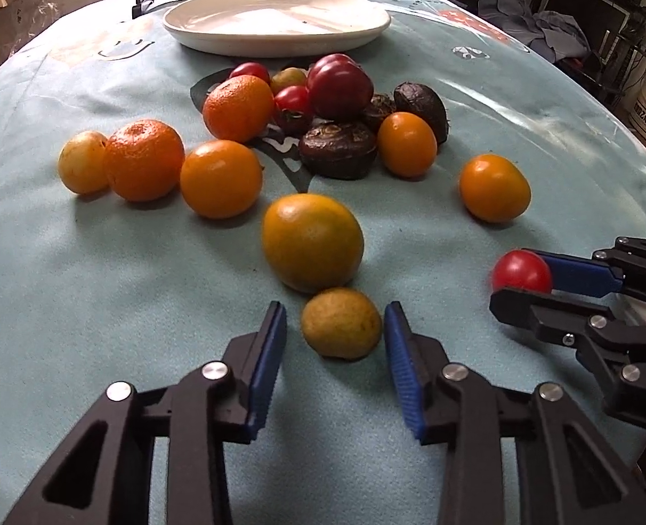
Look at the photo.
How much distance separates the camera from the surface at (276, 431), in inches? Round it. 4 in
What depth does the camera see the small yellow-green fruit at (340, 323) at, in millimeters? 109 mm
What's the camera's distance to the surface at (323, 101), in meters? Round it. 0.17 m
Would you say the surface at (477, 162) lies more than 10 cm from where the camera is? Yes
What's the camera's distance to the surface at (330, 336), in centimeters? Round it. 11 cm
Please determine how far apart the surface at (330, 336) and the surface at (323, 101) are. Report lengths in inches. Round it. 5 in
